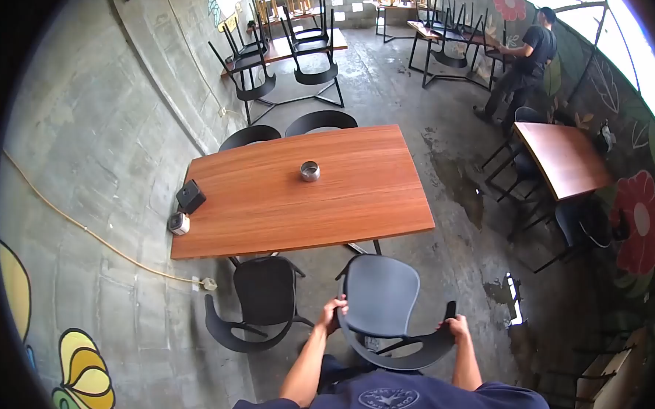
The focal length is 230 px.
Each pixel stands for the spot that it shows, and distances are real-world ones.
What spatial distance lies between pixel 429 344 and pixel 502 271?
1221mm

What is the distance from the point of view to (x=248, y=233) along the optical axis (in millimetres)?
919

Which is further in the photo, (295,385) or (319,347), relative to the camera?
(319,347)

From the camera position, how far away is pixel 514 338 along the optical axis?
1.023 m

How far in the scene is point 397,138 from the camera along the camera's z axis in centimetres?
105.3

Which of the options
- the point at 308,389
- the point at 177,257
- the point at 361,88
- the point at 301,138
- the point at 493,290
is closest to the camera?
the point at 308,389

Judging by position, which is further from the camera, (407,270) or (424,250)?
(424,250)

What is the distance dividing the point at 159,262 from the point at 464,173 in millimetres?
2284

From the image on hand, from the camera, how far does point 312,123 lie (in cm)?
121.2

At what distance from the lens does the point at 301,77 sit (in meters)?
1.867

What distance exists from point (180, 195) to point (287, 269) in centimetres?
66.4

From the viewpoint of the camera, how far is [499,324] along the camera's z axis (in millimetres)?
1144

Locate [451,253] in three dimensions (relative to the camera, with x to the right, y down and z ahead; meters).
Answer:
(0.911, 0.357, 1.459)

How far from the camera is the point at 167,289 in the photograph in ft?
2.620

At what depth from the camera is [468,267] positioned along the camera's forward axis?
1379mm

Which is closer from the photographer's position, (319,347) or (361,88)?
(319,347)

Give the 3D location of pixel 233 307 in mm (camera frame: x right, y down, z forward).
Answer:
(-656, 697, 1350)

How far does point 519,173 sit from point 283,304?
6.109ft

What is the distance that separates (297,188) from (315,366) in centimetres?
69.3

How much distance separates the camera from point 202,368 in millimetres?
781

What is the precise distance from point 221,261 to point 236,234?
0.552 m

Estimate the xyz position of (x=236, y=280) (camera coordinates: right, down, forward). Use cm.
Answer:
(-48.2, 39.2, 107.9)

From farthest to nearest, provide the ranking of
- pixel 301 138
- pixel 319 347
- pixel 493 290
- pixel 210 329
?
1. pixel 493 290
2. pixel 301 138
3. pixel 210 329
4. pixel 319 347
